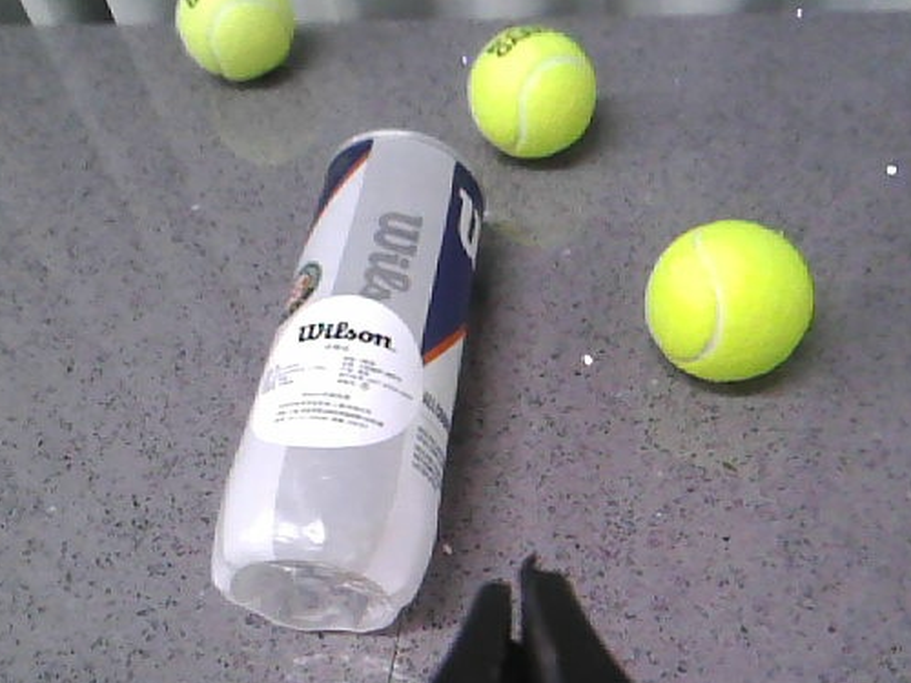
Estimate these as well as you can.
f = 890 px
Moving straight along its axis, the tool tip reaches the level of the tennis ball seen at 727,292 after 23.5 cm.
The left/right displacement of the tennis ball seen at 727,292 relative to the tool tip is 8.3 cm to the right.
